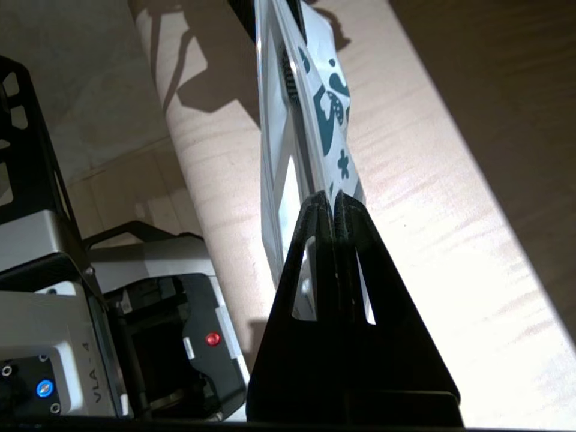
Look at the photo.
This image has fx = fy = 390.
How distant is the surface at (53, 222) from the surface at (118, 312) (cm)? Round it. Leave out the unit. 17
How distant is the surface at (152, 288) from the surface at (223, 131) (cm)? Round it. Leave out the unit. 64
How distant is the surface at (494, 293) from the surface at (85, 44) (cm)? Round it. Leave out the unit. 153
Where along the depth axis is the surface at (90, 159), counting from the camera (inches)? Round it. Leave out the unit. 48
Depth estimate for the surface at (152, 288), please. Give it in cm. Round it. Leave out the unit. 85
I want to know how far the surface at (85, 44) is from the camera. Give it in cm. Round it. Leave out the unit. 135
